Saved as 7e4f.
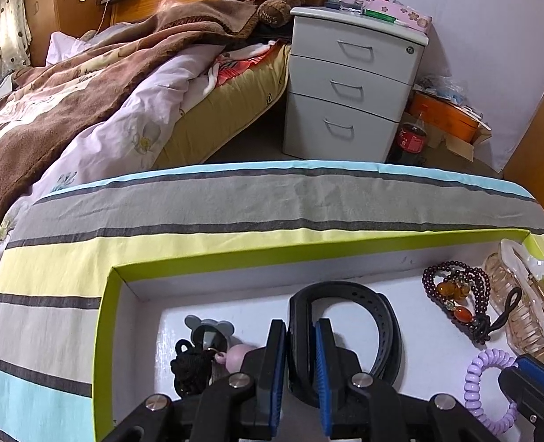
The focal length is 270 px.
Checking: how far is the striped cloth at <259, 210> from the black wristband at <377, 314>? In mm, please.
99 mm
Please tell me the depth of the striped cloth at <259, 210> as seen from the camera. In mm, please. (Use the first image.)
179 mm
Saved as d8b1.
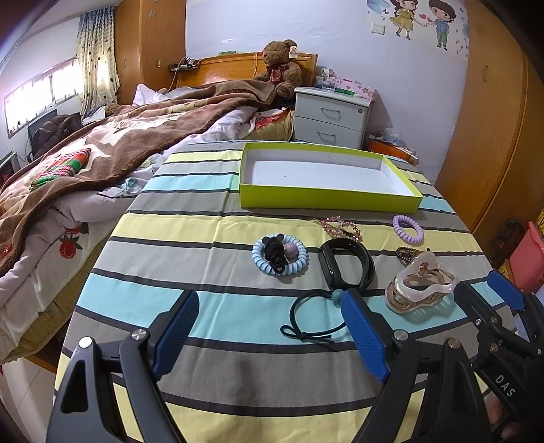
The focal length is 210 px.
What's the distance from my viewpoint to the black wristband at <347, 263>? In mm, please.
205 mm
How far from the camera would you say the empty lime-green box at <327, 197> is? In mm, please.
252 mm
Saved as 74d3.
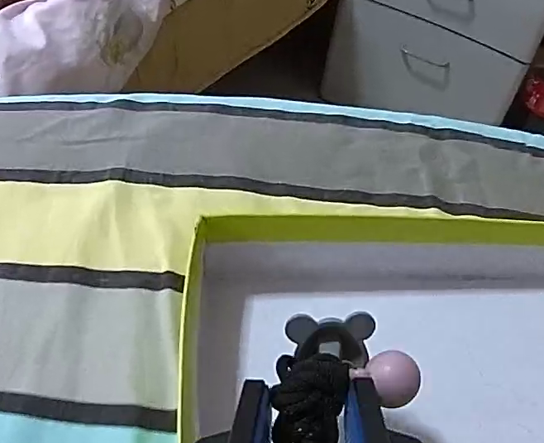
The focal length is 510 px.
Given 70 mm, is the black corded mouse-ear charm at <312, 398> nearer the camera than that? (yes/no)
No
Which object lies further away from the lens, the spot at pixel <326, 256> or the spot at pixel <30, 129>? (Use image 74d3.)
The spot at pixel <30, 129>
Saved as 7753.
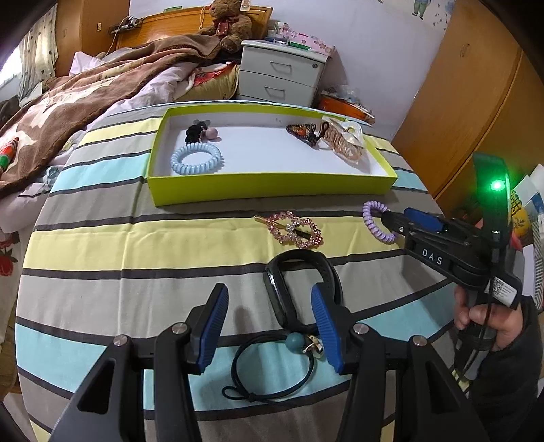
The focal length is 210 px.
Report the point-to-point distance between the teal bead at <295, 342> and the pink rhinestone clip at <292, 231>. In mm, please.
91 mm
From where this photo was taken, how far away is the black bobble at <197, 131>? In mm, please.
216 mm
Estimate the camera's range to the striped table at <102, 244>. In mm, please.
137 mm
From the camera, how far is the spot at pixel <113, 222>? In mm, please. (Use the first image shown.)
171 mm
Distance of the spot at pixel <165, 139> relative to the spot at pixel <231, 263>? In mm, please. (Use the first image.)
430 mm
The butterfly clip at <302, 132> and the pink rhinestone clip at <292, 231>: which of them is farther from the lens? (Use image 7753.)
The butterfly clip
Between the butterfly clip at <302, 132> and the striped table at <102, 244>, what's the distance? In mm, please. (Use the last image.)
273 mm
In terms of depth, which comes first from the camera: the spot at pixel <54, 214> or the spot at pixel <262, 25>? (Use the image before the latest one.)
The spot at pixel <54, 214>
